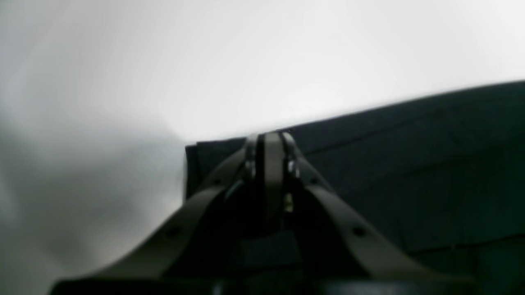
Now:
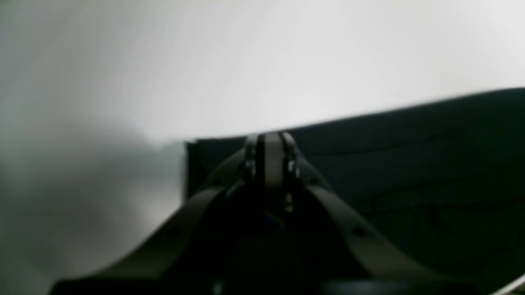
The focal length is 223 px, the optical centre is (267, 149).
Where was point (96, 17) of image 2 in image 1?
[84, 22]
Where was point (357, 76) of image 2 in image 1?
[384, 90]
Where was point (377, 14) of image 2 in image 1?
[407, 16]
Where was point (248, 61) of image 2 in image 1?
[257, 73]
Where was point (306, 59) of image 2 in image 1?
[324, 71]
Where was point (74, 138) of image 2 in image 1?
[60, 163]
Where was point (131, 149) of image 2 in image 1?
[123, 176]
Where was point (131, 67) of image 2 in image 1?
[124, 80]
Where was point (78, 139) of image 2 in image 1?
[65, 164]
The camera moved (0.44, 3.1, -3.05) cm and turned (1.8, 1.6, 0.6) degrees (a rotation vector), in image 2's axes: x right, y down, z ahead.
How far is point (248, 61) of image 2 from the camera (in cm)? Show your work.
Same point in image 1: (257, 73)
Lens distortion: small
Without the rotation = (257, 73) rotated by (-1.8, -1.6, -0.6) degrees = (250, 81)
Disparity in y = 81 - 61 = 20 px
Pixels from centre = 81 - 149 = -68 px
Depth = (focal length * move down - pixels from centre * move ahead) / disparity = (223 * 3.1 - (-68) * (-3.05)) / 20 = (691.3 - 207.4) / 20 = 483.9 / 20 = 24.2 cm
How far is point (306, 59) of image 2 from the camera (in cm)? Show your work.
Same point in image 1: (324, 71)
Lens distortion: small
Without the rotation = (324, 71) rotated by (-1.8, -1.6, -0.6) degrees = (316, 79)
Disparity in y = 79 - 59 = 20 px
Pixels from centre = 79 - 149 = -70 px
Depth = (focal length * move down - pixels from centre * move ahead) / disparity = (223 * 3.1 - (-70) * (-3.05)) / 20 = (691.3 - 213.5) / 20 = 477.8 / 20 = 23.9 cm
